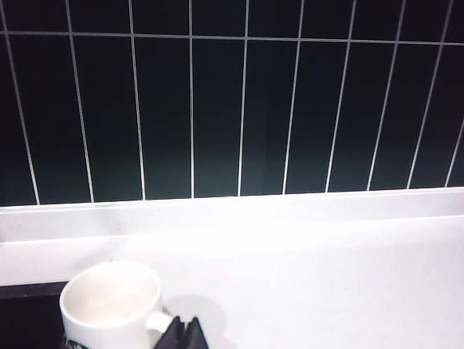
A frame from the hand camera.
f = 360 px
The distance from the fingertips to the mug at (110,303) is 29 cm.
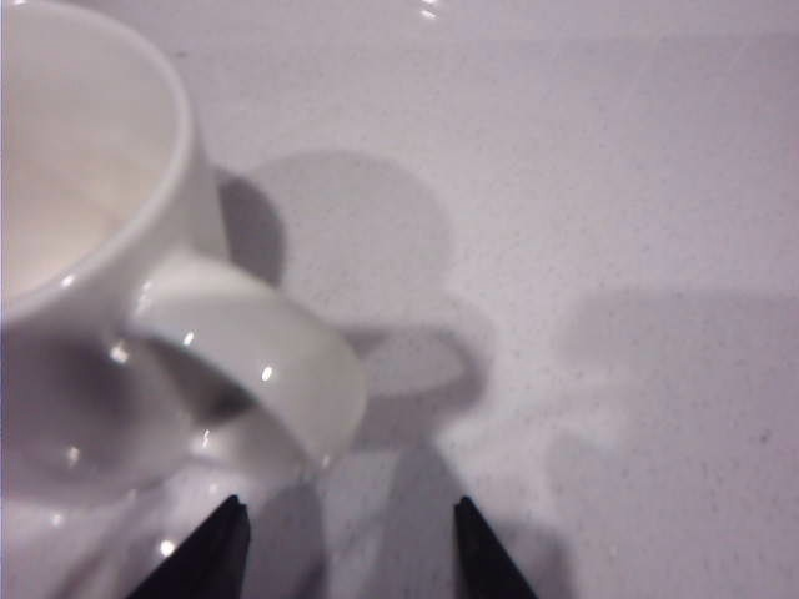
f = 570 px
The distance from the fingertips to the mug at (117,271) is 5 cm.
